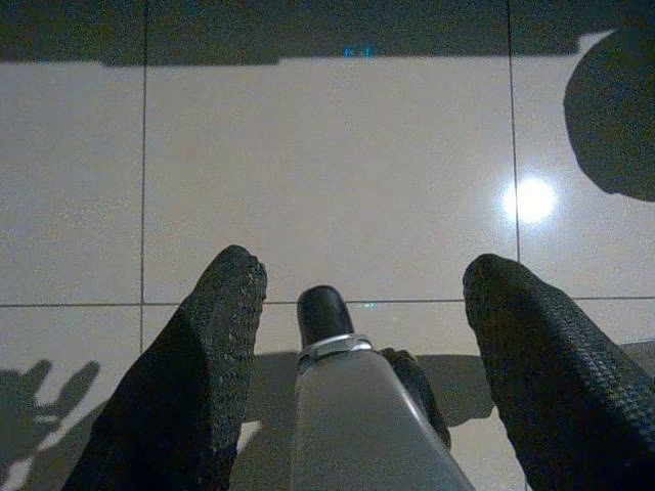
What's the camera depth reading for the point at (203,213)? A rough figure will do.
63 cm
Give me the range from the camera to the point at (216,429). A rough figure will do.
7 cm
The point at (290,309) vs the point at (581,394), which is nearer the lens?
The point at (581,394)
